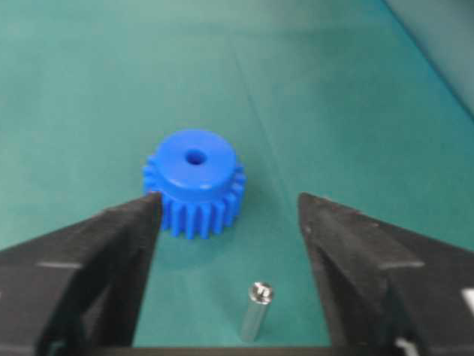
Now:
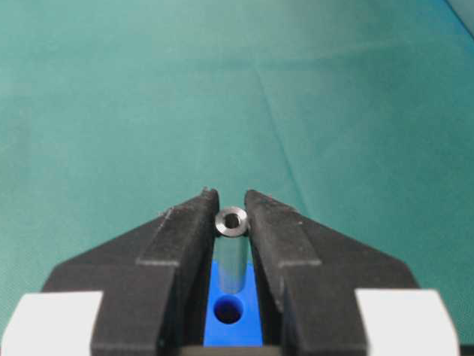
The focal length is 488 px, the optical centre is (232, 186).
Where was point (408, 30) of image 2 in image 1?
[351, 17]
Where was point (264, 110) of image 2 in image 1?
[234, 62]
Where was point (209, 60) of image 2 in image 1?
[192, 27]
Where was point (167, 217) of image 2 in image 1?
on the gripper
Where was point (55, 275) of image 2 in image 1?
on the gripper
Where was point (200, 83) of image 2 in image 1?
[184, 41]
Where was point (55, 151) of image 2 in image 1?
[68, 78]
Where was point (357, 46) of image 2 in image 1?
[310, 25]
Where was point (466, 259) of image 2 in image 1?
[383, 165]
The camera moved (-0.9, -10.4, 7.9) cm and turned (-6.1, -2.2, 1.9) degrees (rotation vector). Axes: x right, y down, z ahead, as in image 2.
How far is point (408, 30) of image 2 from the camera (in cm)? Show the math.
In image 1: (351, 17)
Lens distortion: small
With the camera's turn undone = (351, 17) rotated by (6.1, 2.2, -1.9) degrees = (370, -50)
Disparity in y = -50 - 30 = -80 px
Pixels from centre = -50 - 186 = -236 px
Depth = (focal length * move down - pixels from centre * move ahead) / disparity = (488 * (-10.4) - (-236) * 7.9) / (-80) = (-5075.2 - (-1864.4)) / (-80) = -3210.8 / (-80) = 40.1 cm
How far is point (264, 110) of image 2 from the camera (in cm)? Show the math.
In image 1: (234, 62)
Lens distortion: small
With the camera's turn undone = (234, 62) rotated by (6.1, 2.2, -1.9) degrees = (248, 5)
Disparity in y = 5 - 110 = -105 px
Pixels from centre = 5 - 186 = -181 px
Depth = (focal length * move down - pixels from centre * move ahead) / disparity = (488 * (-10.4) - (-181) * 7.9) / (-105) = (-5075.2 - (-1429.9)) / (-105) = -3645.3 / (-105) = 34.7 cm
